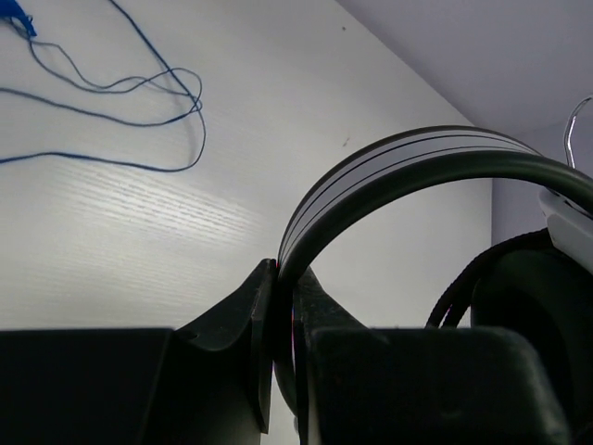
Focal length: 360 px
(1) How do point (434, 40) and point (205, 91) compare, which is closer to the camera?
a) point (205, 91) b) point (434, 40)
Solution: a
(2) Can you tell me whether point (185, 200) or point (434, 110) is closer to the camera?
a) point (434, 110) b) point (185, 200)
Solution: b
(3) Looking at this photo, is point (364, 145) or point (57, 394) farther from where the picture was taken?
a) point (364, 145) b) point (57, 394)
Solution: a
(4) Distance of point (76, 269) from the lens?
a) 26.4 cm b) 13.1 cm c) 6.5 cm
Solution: a
